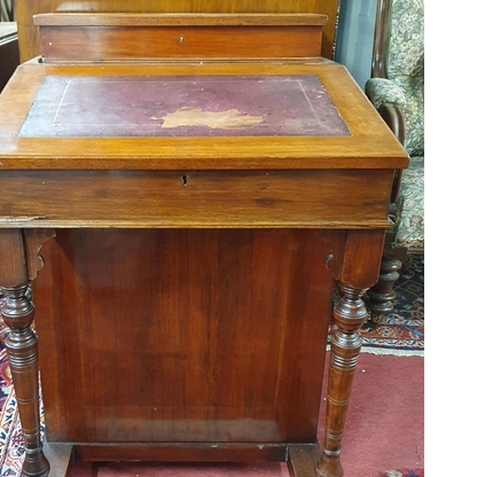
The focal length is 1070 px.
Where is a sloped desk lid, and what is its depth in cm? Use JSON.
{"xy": [182, 120], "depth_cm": 137.5}
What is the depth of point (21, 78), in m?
1.493
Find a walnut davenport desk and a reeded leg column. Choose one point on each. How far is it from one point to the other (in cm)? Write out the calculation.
Walnut davenport desk: at (182, 247), depth ~ 163.2 cm
Reeded leg column: at (24, 388), depth ~ 150.8 cm
Gap across the image ~ 30.1 cm
Depth gap = 163.2 - 150.8 = 12.4 cm
Total distance = sqrt(gap across the image**2 + depth gap**2) = sqrt(30.1**2 + 12.4**2) = 32.6 cm
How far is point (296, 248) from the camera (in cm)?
162.0
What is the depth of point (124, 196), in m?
1.336
